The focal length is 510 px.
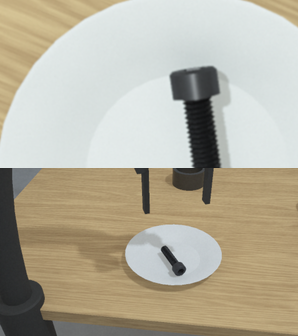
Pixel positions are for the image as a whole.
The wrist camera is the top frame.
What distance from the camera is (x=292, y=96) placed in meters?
0.26

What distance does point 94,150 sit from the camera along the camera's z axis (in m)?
0.29

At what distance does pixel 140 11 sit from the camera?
25.9 centimetres

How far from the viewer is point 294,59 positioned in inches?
10.03

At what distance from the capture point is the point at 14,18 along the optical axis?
288mm

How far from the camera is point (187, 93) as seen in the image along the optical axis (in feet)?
0.82

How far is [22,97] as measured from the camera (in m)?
0.27
